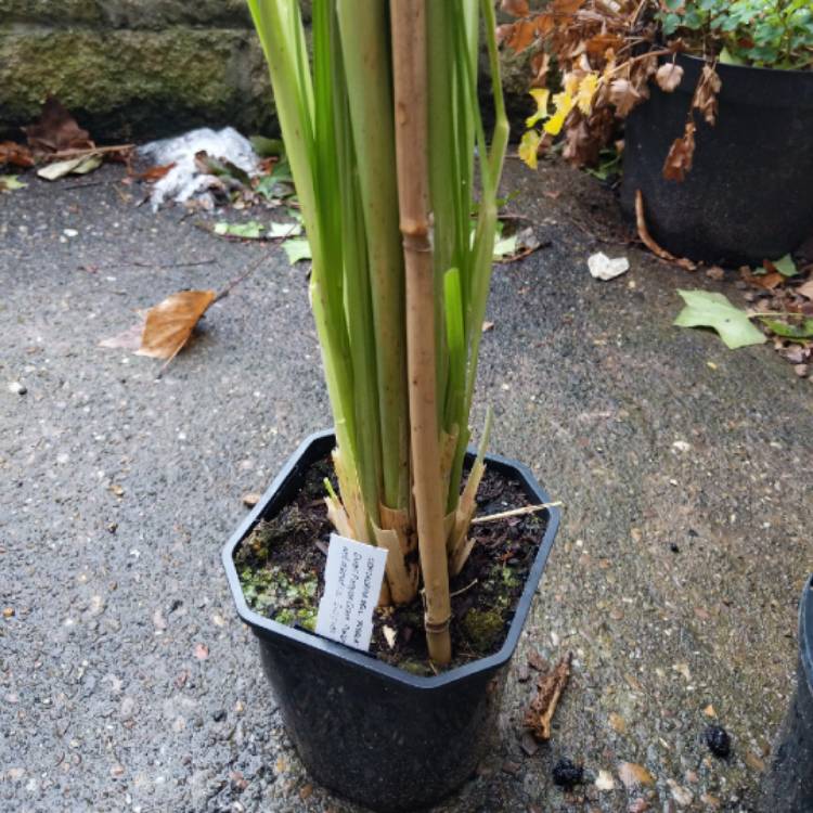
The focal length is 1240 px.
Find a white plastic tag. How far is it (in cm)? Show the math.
Position in the image: (350, 591)
Edges: (344, 643), (356, 541)
Apparent size = √((356 - 344)² + (643 - 541)²) = 103 px
Physical size ≈ 4.9 cm
Distance from the camera = focal length · physical size / apparent size = 1240 · 4.9 / 103 = 59.0 cm
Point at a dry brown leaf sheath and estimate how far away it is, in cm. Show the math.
Position in the image: (547, 698)
Edges: (533, 735), (568, 653)
Apparent size = √((568 - 533)² + (735 - 653)²) = 89 px
Physical size ≈ 5.3 cm
Distance from the camera = focal length · physical size / apparent size = 1240 · 5.3 / 89 = 73.8 cm
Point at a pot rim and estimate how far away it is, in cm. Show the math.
Position in the image: (364, 657)
Edges: (228, 579), (530, 595)
Apparent size = √((530 - 228)² + (595 - 579)²) = 302 px
Physical size ≈ 14.7 cm
Distance from the camera = focal length · physical size / apparent size = 1240 · 14.7 / 302 = 60.4 cm
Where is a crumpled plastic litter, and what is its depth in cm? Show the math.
Position in the image: (185, 163)
Edges: (150, 191), (249, 142)
Apparent size = √((249 - 150)² + (191 - 142)²) = 110 px
Physical size ≈ 11.4 cm
Distance from the camera = focal length · physical size / apparent size = 1240 · 11.4 / 110 = 128.5 cm
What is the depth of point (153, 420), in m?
0.931
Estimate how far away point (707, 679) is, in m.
0.750
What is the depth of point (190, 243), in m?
1.157
